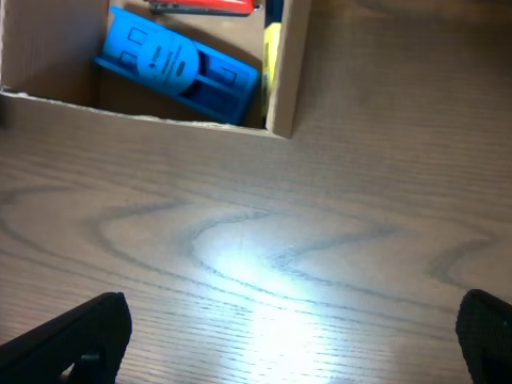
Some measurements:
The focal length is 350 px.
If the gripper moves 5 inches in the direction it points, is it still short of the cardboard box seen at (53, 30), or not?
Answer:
Yes
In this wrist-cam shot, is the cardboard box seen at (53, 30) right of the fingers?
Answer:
No
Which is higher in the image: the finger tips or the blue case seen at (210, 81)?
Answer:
The blue case seen at (210, 81) is higher in the image.
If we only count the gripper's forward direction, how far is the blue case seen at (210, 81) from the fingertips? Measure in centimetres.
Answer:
22.7 centimetres in the pointing direction.
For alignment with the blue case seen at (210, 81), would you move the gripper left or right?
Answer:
Left, I think.
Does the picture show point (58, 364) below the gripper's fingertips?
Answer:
Yes.
